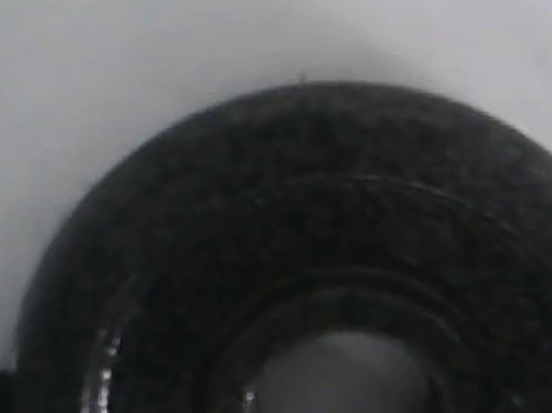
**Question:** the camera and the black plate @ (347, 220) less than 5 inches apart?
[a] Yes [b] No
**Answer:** [a]

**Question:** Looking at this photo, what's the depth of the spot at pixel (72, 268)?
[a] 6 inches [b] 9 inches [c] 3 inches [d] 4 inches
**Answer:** [d]

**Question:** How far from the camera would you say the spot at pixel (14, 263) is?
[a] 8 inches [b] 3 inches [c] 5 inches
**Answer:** [c]

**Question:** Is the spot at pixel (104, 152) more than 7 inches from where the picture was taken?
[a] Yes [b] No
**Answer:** [b]

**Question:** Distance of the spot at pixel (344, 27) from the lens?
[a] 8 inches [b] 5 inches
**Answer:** [b]

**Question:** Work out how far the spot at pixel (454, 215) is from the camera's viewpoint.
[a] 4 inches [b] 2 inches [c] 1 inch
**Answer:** [a]

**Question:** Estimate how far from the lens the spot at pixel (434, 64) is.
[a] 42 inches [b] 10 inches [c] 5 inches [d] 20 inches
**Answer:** [c]

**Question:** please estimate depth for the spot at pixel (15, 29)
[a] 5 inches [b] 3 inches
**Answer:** [a]

